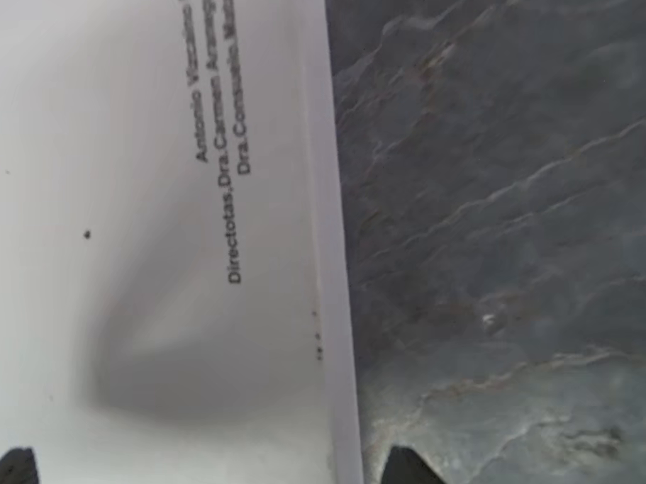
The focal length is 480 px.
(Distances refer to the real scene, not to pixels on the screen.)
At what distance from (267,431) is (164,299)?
0.102 ft

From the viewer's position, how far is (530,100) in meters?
0.120

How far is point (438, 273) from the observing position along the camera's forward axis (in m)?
0.129

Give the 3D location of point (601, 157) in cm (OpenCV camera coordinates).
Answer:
(5.8, -1.8, 12.1)

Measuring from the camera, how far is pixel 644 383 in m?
0.128

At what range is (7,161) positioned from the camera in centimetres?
9.3

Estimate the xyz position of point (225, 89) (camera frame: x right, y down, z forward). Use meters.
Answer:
(-0.018, -0.026, 0.084)

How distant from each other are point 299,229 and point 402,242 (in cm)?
4.9

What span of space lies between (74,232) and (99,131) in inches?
0.85

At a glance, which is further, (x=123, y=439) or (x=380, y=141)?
(x=380, y=141)

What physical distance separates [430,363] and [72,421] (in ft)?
0.290

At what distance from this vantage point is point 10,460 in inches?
3.03

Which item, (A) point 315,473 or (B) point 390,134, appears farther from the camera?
(B) point 390,134

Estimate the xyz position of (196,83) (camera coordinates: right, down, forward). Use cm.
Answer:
(-2.4, -2.8, 8.5)

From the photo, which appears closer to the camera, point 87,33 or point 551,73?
point 87,33

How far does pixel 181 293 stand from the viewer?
92mm

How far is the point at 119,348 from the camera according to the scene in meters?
0.097

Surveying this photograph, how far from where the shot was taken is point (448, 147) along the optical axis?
0.124 m

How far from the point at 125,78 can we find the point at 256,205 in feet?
0.116

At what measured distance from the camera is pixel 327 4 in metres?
0.122

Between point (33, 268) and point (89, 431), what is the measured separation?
37mm
